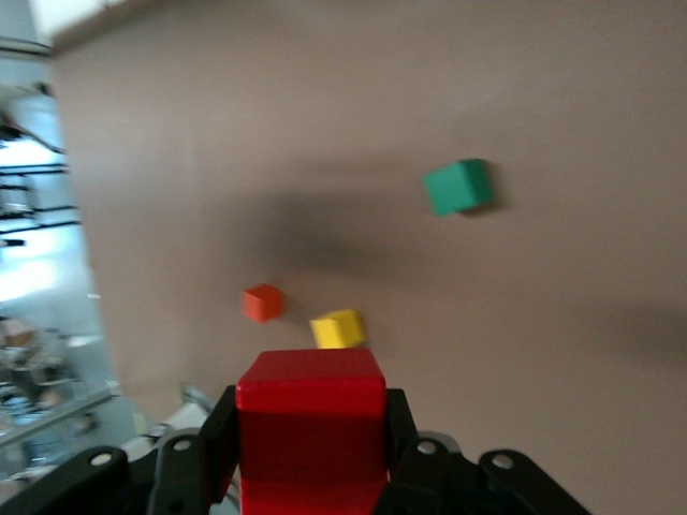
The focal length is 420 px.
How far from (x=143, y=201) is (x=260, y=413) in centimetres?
104.3

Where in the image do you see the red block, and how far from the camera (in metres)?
(311, 406), 0.145 metres

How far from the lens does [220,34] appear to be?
0.709 metres

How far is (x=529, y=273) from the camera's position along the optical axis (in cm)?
46.0

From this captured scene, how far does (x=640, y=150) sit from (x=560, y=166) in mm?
66

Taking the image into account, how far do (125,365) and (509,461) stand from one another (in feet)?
5.213

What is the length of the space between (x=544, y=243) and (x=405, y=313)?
21.5cm

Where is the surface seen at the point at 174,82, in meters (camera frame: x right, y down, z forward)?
(-0.347, -0.359, 0.833)

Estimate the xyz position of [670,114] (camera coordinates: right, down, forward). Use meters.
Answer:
(0.276, -0.124, 0.350)

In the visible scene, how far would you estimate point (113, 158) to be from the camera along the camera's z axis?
3.642 ft

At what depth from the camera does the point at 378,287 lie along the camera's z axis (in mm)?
607

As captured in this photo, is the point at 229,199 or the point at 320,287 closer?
the point at 320,287

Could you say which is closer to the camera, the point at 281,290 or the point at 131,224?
the point at 281,290

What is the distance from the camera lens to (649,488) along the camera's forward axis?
430mm

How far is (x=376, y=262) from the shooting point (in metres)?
0.600

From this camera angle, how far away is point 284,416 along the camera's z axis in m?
0.145

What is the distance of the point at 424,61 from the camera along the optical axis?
1.578ft

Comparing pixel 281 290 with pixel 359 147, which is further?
pixel 281 290
